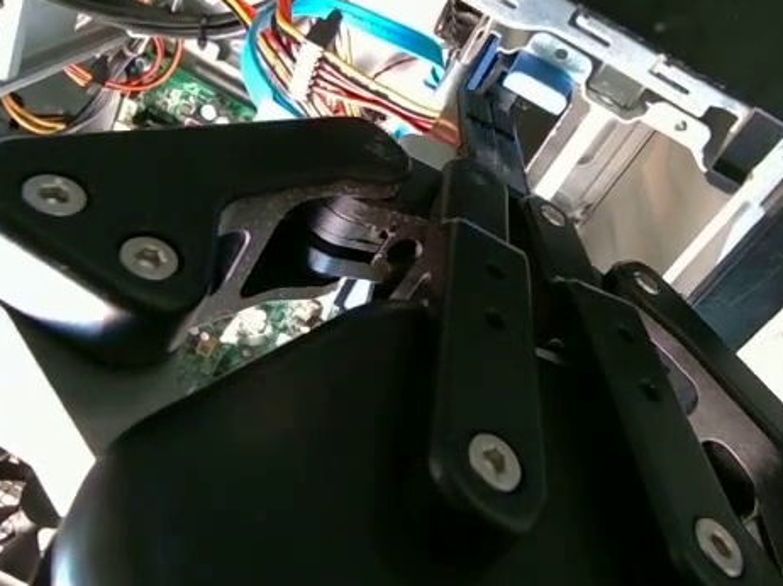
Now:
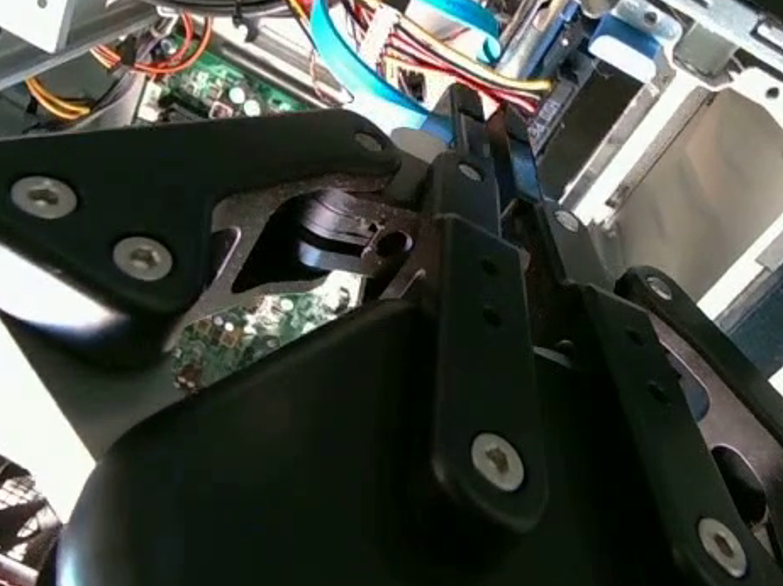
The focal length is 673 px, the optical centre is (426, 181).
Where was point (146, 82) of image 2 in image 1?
[122, 98]
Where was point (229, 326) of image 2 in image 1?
[205, 335]
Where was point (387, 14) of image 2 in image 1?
[310, 49]
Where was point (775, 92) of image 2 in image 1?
[683, 126]
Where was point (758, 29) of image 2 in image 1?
[657, 68]
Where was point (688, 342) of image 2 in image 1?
on the gripper
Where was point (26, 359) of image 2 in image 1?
on the gripper
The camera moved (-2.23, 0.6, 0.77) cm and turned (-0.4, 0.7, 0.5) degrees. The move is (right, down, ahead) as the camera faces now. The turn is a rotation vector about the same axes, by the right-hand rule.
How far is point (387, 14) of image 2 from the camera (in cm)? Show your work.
Same point in image 1: (310, 49)
Lens distortion: small
Corrected for the turn = (310, 49) rotated by (0.4, -0.7, -0.5) degrees = (300, 45)
Disparity in x = 300 − 387 = -87 px
Pixels from centre = 300 − 426 = -126 px
Depth = (focal length × move right − pixels from centre × move ahead) ÷ disparity = (673 × (-2.23) − (-126) × 0.77) ÷ (-87) = (-1500.79 − (-97.02)) ÷ (-87) = -1403.77 ÷ (-87) = 16.1 cm
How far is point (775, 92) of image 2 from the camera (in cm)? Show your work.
Same point in image 1: (683, 126)
Lens distortion: small
Corrected for the turn = (683, 126) rotated by (0.4, -0.7, -0.5) degrees = (673, 119)
Disparity in x = 673 − 775 = -102 px
Pixels from centre = 673 − 426 = 247 px
Depth = (focal length × move right − pixels from centre × move ahead) ÷ disparity = (673 × (-2.23) − 247 × 0.77) ÷ (-102) = (-1500.79 − 190.19) ÷ (-102) = -1690.98 ÷ (-102) = 16.6 cm
